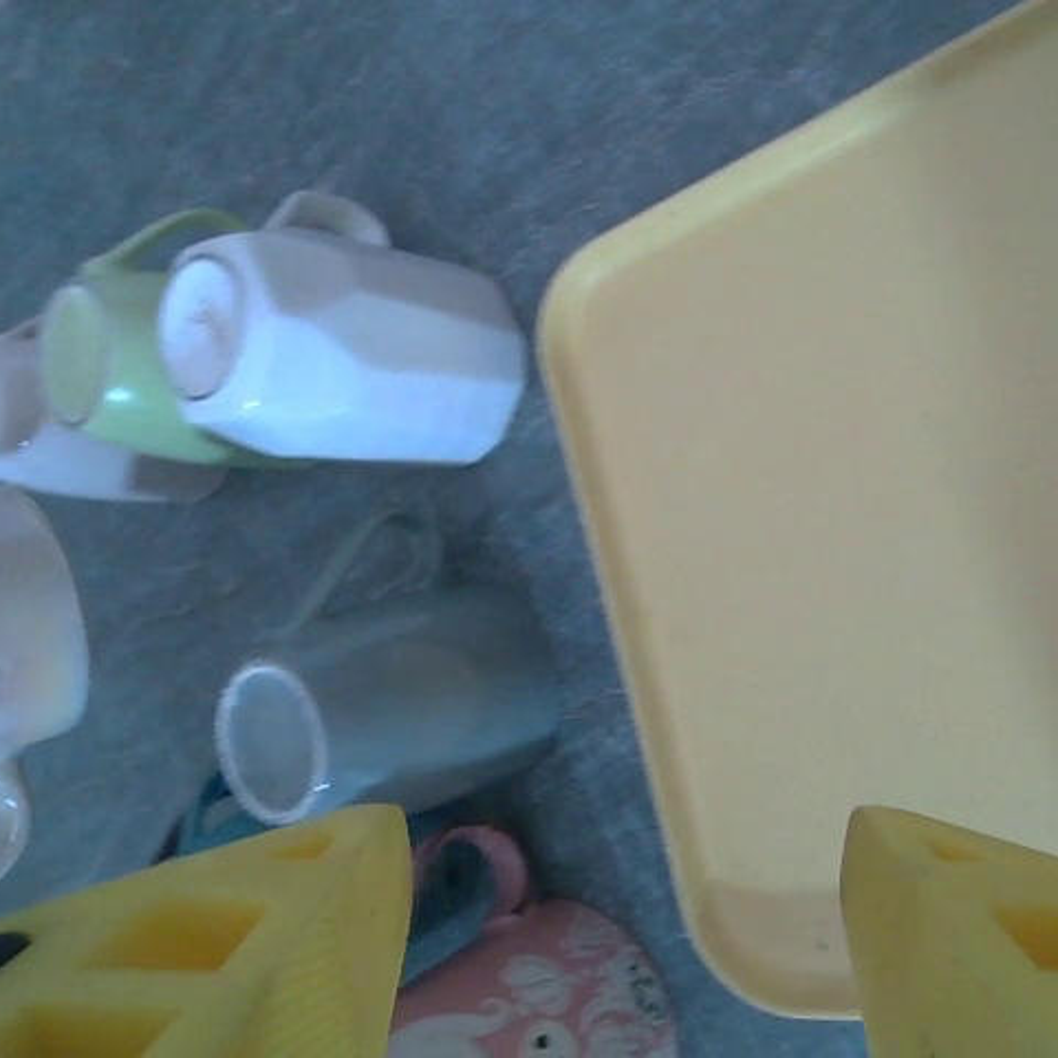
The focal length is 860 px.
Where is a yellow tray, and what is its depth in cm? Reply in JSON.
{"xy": [937, 402], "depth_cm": 25.7}
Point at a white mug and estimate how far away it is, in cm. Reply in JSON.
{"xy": [316, 342], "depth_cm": 26.5}
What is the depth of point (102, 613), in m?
0.52
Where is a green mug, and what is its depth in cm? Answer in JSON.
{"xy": [111, 391], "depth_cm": 31.4}
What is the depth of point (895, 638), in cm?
26.5
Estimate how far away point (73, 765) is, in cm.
54.0
